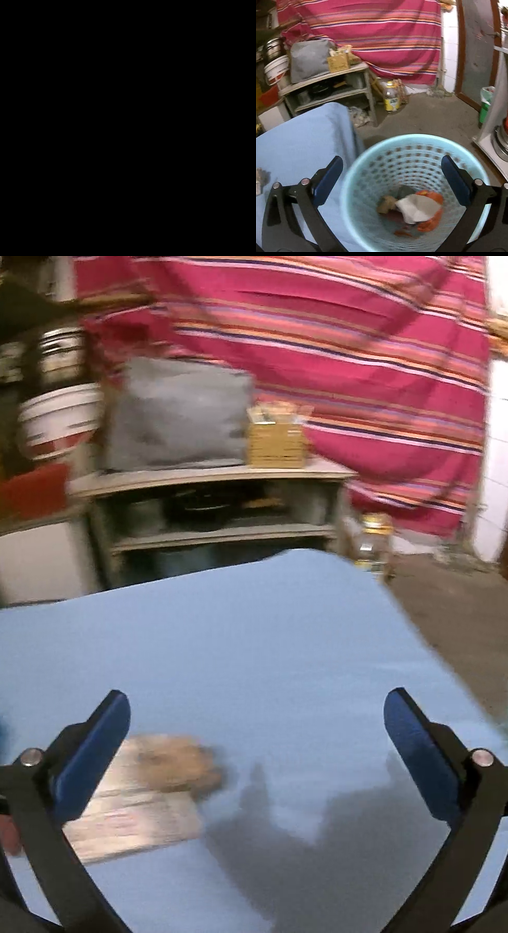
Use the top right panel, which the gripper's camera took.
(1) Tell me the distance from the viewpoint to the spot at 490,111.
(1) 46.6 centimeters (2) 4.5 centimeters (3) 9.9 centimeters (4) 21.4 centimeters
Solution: (1)
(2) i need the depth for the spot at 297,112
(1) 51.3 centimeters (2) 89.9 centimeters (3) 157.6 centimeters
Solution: (2)
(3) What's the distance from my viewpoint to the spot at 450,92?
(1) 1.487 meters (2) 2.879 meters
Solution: (1)
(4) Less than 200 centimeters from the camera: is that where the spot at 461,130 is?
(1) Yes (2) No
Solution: (1)
